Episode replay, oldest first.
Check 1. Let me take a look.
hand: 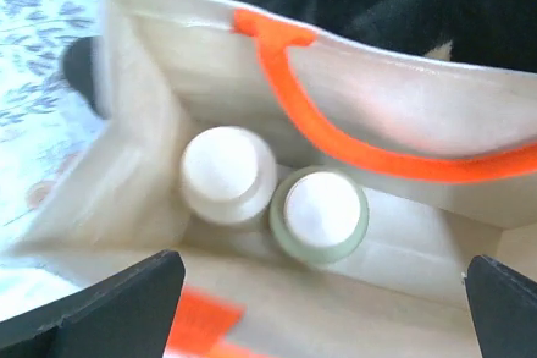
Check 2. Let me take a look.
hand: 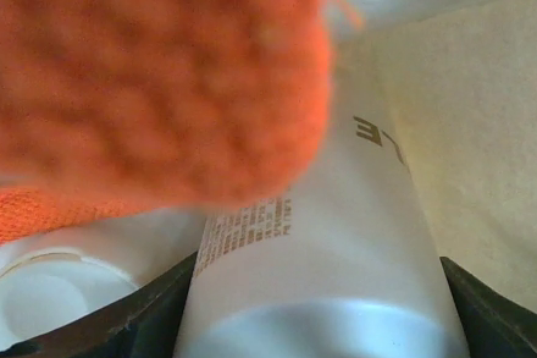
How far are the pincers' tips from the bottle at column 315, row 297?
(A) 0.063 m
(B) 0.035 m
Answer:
A
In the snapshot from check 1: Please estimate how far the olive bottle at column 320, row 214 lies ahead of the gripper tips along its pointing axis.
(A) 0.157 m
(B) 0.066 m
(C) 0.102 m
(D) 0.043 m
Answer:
C
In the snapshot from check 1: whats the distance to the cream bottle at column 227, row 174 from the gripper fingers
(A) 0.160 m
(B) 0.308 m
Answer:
A
